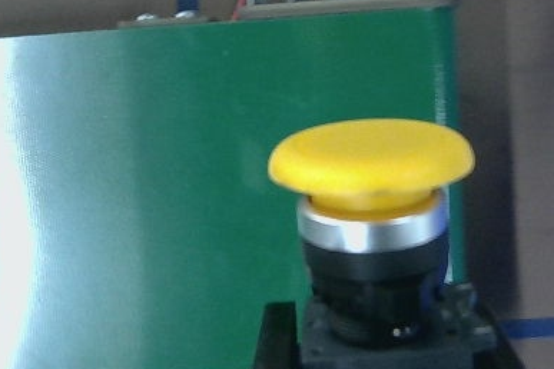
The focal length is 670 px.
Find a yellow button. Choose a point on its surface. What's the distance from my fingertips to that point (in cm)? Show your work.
Where the fingertips would meet: pixel (376, 343), depth ~ 16.0 cm
Yellow button: pixel (368, 169), depth ~ 13.3 cm
Ahead = object depth - fingertip depth = 13.3 - 16.0 = -2.7 cm
Right of the fingertips ~ -0.4 cm
Down from the fingertips ~ -4.5 cm
Straight-line distance = sqrt(ahead**2 + right**2 + down**2) = sqrt((-2.7)**2 + (-0.4)**2 + (-4.5)**2) = 5.3 cm
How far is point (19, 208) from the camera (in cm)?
25.0
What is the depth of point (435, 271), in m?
0.14
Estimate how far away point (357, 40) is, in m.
0.24
